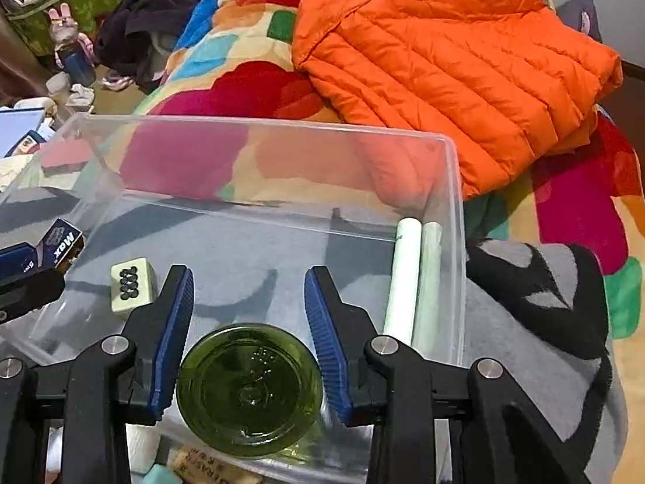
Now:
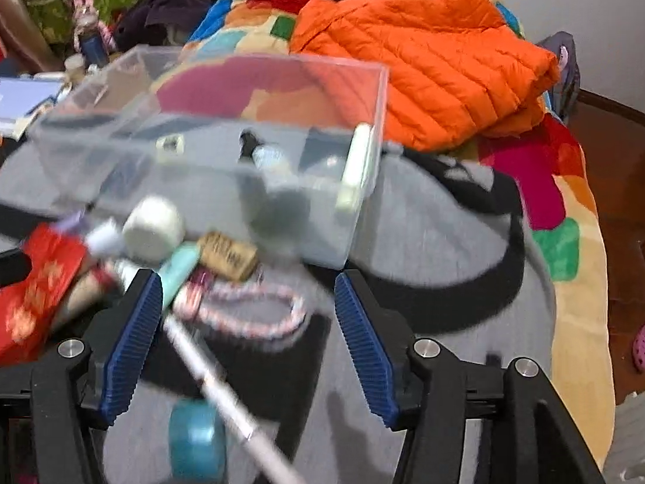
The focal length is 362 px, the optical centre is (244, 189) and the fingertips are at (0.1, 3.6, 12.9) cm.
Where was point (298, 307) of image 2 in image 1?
out of view
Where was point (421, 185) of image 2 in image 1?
[496, 328]
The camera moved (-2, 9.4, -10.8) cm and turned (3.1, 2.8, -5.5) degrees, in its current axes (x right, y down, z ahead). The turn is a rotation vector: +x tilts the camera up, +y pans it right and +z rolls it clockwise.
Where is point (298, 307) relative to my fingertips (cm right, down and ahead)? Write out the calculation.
In image 1: out of view, so can't triangulate
Depth ≈ 19.8 cm
Right of the camera ≈ 3.1 cm
Down from the camera ≈ 6.8 cm
From the fingertips = (right, down, depth) − fingertips = (3.1, 6.8, 19.8) − (0.1, 3.6, 12.9) = (3.0, 3.2, 6.9) cm
Is that point where the fingertips would close? no
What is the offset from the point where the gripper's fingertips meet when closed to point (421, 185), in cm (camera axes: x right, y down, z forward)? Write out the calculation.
In image 1: (496, 328)
Lens distortion: too large to triangulate
Depth ≈ 25.4 cm
Right of the camera ≈ 13.6 cm
Down from the camera ≈ -0.3 cm
From the fingertips = (right, down, depth) − fingertips = (13.6, -0.3, 25.4) − (0.1, 3.6, 12.9) = (13.5, -3.9, 12.5) cm
Is that point where the fingertips would close? no
